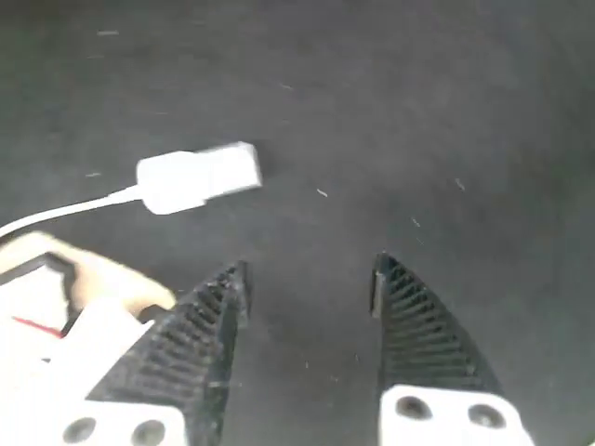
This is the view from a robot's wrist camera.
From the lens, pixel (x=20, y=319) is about 0.189 meters away.
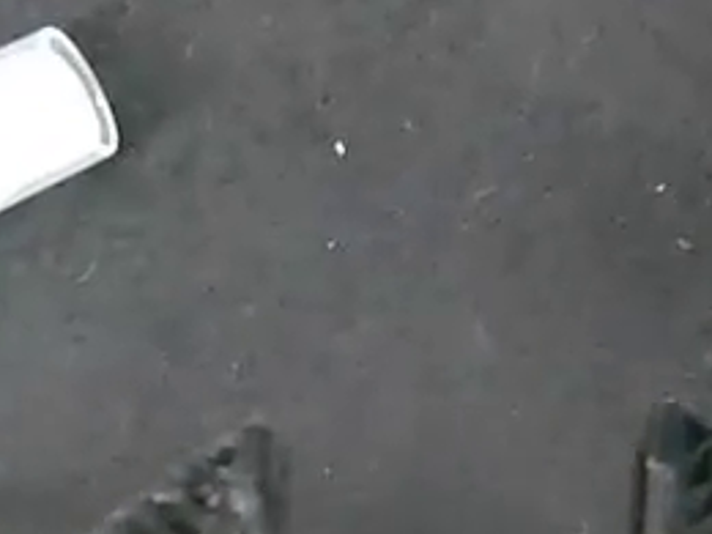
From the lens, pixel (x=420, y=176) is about 0.175 meters away.
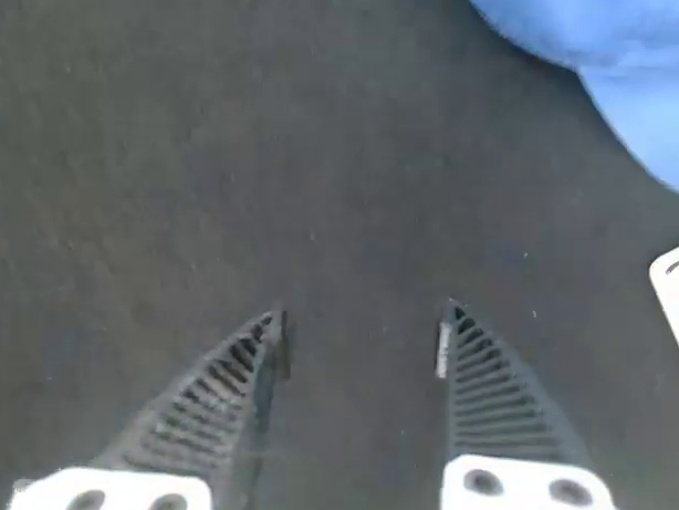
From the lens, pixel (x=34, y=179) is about 0.203 meters away.
